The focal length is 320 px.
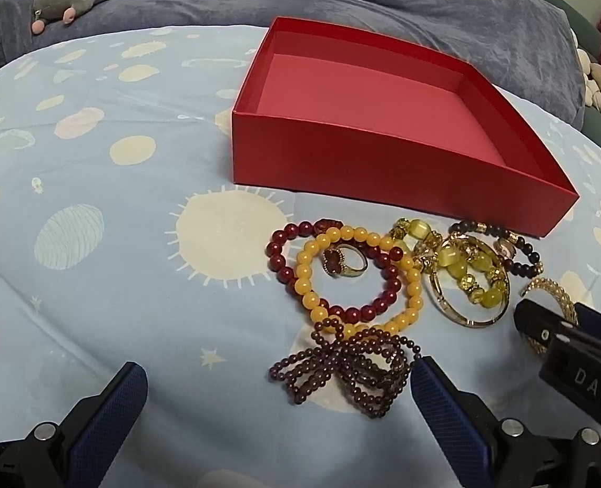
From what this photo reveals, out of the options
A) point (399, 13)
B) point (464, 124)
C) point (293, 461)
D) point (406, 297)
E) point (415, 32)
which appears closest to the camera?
point (293, 461)

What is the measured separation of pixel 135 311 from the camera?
5.10 inches

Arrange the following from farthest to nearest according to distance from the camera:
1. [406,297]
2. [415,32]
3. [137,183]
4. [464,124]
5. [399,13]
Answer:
[399,13] > [415,32] > [464,124] > [137,183] > [406,297]

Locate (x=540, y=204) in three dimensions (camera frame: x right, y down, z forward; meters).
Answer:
(0.169, -0.031, 0.180)

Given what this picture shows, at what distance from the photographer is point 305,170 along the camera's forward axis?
0.578 ft

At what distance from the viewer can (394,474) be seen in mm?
103

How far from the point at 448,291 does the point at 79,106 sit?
1.094ft

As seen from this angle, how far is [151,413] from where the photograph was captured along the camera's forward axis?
0.342 ft

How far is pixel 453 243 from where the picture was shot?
178 millimetres

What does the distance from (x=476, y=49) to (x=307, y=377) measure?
111.4 cm

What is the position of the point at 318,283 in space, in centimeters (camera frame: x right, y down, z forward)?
(0.9, 1.9, 15.5)

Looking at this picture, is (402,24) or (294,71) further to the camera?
(402,24)

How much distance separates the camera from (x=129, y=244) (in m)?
0.151

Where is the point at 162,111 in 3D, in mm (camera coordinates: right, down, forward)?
(-109, -110, 230)

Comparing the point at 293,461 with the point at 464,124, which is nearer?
the point at 293,461

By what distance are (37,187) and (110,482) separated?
0.627 ft

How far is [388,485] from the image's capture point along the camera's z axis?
0.100 m

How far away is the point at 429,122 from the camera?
0.914 ft

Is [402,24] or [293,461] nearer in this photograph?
[293,461]

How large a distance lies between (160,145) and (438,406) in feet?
0.718

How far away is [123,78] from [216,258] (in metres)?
0.261

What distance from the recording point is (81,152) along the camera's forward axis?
0.191 meters

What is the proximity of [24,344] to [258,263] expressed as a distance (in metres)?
0.126
